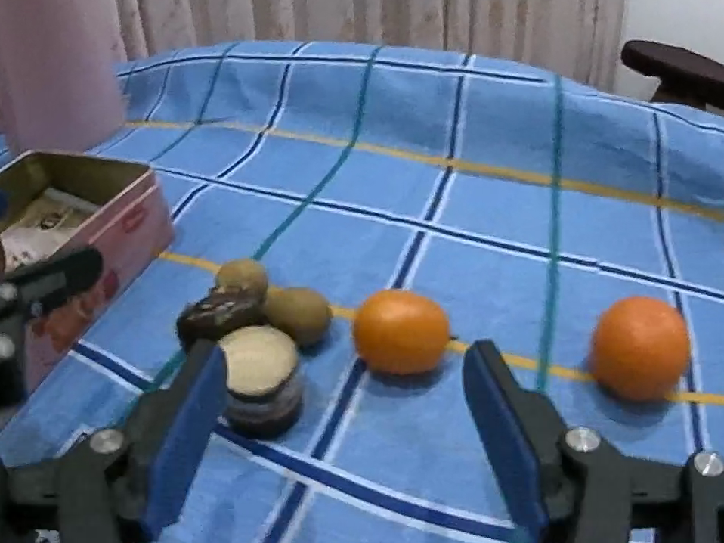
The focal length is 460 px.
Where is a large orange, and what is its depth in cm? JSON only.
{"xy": [399, 330], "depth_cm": 17.3}
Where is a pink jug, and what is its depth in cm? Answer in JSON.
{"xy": [51, 37], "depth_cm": 33.7}
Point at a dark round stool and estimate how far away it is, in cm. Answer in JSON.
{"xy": [688, 78], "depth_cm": 138.0}
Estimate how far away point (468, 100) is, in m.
0.325
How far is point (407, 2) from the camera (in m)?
1.261
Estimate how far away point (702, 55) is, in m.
1.572
